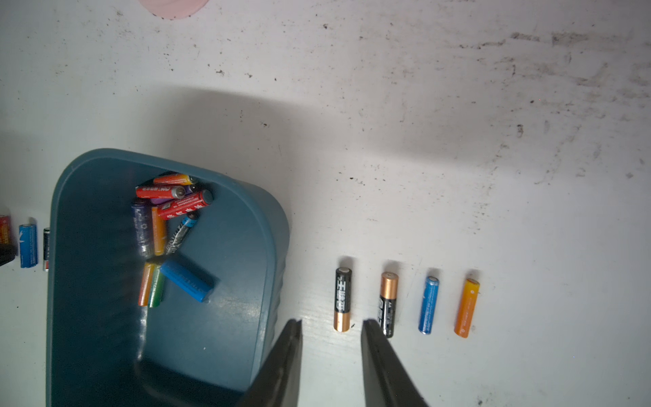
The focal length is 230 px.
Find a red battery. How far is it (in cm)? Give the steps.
Location: (175, 208)
Edge pixels: (158, 214), (212, 196)
Size in the image = sqrt((212 - 158)**2 + (214 - 196)**2) = 57 px
Physical size ~ 5.2 cm
Distance from the camera = focal length * physical size / size in the image = 230 * 5.2 / 57 = 21.0 cm
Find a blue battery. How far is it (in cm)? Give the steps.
Location: (430, 293)
Edge pixels: (424, 333), (433, 277)
Size in the image = sqrt((433 - 424)**2 + (333 - 277)**2) = 57 px
Physical size ~ 4.5 cm
Distance from the camera = focal length * physical size / size in the image = 230 * 4.5 / 57 = 18.2 cm
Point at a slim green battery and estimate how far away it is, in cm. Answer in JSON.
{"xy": [159, 278], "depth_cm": 21.9}
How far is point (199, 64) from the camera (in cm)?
19.8
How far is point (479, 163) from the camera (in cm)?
17.5
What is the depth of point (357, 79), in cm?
18.1
